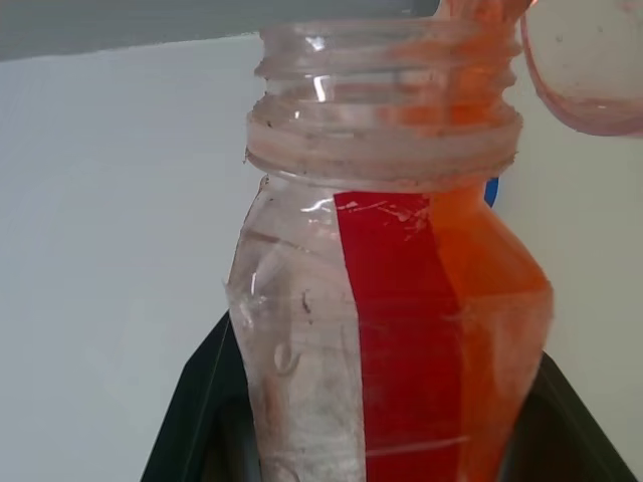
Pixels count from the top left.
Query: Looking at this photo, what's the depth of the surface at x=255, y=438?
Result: It's roughly 65 mm from the lens.
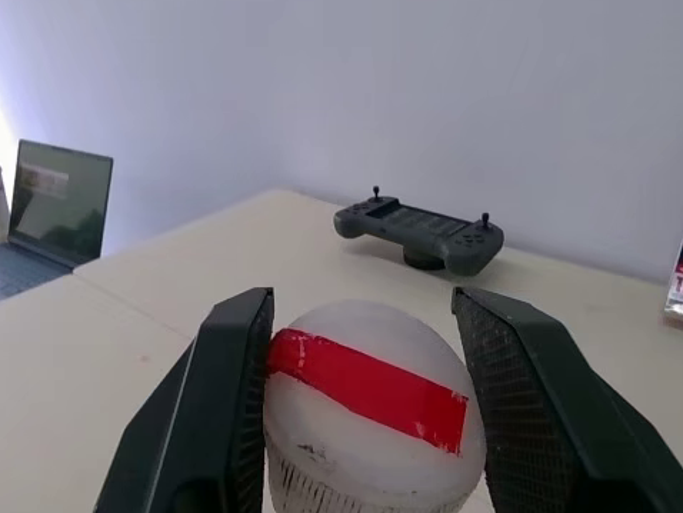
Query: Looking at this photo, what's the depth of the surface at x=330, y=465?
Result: It's roughly 74 mm from the lens.
